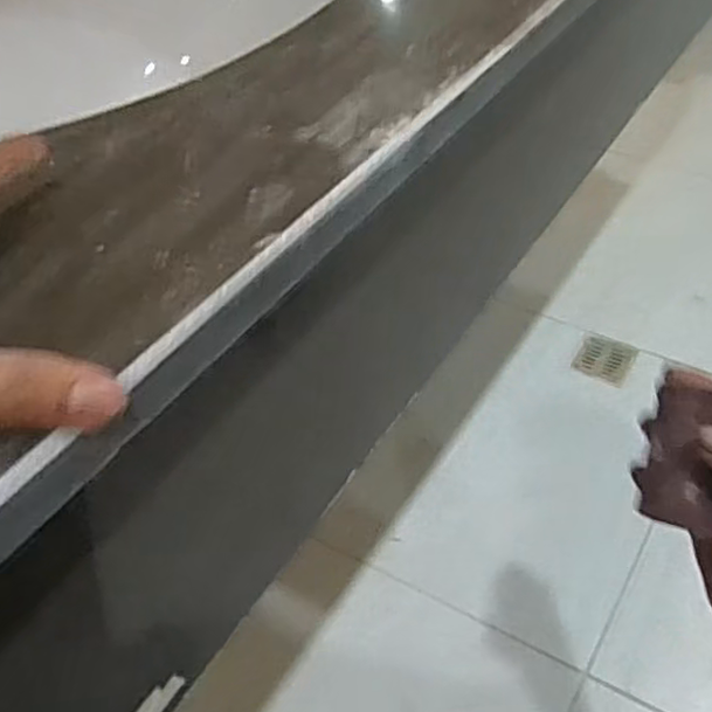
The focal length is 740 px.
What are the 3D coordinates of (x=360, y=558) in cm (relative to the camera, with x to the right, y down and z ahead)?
(1.6, 30.5, 109.3)

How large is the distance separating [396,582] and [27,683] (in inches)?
32.06

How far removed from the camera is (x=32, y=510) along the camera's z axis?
24.0 cm

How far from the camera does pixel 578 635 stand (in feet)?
3.258

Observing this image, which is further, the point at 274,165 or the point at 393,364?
the point at 393,364

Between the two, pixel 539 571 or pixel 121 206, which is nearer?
pixel 121 206

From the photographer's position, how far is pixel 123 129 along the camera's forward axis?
379 millimetres

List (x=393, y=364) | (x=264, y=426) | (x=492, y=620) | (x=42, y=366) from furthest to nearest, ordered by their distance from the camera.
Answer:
(x=492, y=620) > (x=393, y=364) > (x=264, y=426) > (x=42, y=366)

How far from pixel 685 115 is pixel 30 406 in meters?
2.252

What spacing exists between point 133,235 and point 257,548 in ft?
0.580

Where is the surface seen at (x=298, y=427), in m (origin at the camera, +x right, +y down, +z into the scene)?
(-0.026, 0.040, 0.404)

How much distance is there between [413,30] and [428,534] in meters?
0.832

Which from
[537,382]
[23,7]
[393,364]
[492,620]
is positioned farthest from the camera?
[537,382]

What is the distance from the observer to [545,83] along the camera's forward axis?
1.628 feet

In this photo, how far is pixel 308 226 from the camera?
0.307 metres

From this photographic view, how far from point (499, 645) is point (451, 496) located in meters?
0.254

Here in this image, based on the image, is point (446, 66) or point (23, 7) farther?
point (23, 7)

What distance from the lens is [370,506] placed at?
1.118 metres

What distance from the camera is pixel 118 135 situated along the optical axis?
1.226 feet

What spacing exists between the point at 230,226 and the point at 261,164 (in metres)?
0.043

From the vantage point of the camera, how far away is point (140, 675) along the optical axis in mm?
350

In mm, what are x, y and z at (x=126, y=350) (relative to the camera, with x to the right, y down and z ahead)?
(-73, -1, 264)

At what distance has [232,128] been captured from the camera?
0.364 metres
